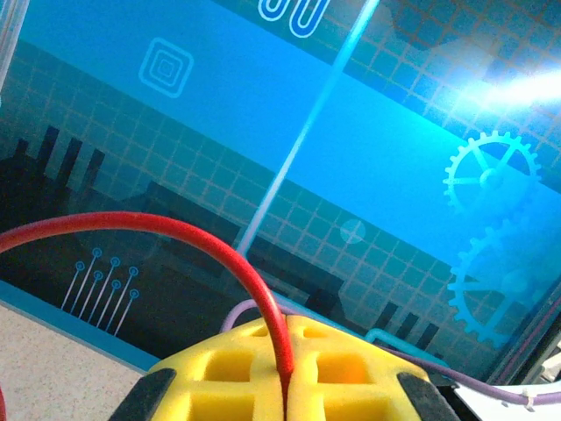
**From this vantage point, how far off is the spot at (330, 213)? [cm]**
Roughly 57.6 cm.

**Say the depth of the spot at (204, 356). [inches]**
It's 2.7 in away.

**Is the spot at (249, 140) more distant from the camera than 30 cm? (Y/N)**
Y

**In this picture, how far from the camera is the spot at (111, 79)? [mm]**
I'd say 551 mm.

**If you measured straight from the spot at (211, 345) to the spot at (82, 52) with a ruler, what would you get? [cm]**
~62.9 cm

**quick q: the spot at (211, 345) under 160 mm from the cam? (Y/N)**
Y

